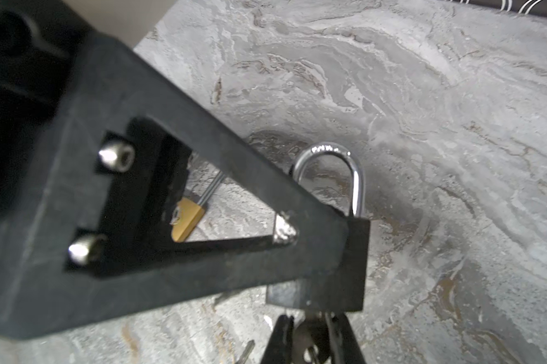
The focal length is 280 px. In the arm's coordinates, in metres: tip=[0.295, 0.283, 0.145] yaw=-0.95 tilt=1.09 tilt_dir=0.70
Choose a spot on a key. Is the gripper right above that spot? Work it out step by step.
Key: pixel (309, 343)
Where the gripper would land: (336, 356)
Gap right in the image ≈ 0.002 m
Gap up in the image ≈ -0.005 m, after correcting for the viewing angle (in raw pixels, the point is above the landing spot)
Image right, in the arm's axes = (cos(yaw), sin(yaw)) = (cos(-0.95), sin(-0.95)) = (0.582, -0.813)
Image up, in the arm's axes = (-sin(yaw), cos(yaw)) = (0.813, 0.582)
Move = gap right · image right + gap up · image up = 0.002 · (0.582, -0.813) + (-0.005) · (0.813, 0.582) = (-0.003, -0.005) m
Goal = tip + move = (0.295, 0.283) + (-0.003, -0.005) = (0.292, 0.278) m
Distance to move = √((-0.003)² + (-0.005)²) = 0.006 m
Lined up (within 0.02 m)? 0.006 < 0.02, so yes
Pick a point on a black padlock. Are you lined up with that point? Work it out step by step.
Black padlock: pixel (339, 290)
Where the gripper would land: (336, 356)
Gap right in the image ≈ 0.012 m
Gap up in the image ≈ 0.008 m
Image right, in the arm's axes = (cos(yaw), sin(yaw)) = (cos(-0.95), sin(-0.95)) = (0.582, -0.813)
Image up, in the arm's axes = (-sin(yaw), cos(yaw)) = (0.813, 0.582)
Move = gap right · image right + gap up · image up = 0.012 · (0.582, -0.813) + 0.008 · (0.813, 0.582) = (0.013, -0.005) m
Goal = tip + move = (0.295, 0.283) + (0.013, -0.005) = (0.308, 0.278) m
Distance to move = √(0.013² + (-0.005)²) = 0.014 m
Lined up (within 0.02 m)? 0.014 < 0.02, so yes
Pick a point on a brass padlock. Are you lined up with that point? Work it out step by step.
Brass padlock: pixel (185, 219)
Where the gripper would land: (336, 356)
Gap right in the image ≈ -0.139 m
Gap up in the image ≈ 0.107 m
Image right, in the arm's axes = (cos(yaw), sin(yaw)) = (cos(-0.95), sin(-0.95)) = (0.582, -0.813)
Image up, in the arm's axes = (-sin(yaw), cos(yaw)) = (0.813, 0.582)
Move = gap right · image right + gap up · image up = -0.139 · (0.582, -0.813) + 0.107 · (0.813, 0.582) = (0.006, 0.175) m
Goal = tip + move = (0.295, 0.283) + (0.006, 0.175) = (0.301, 0.458) m
Distance to move = √(0.006² + 0.175²) = 0.175 m
Lined up (within 0.02 m)? 0.175 ≥ 0.02, so no
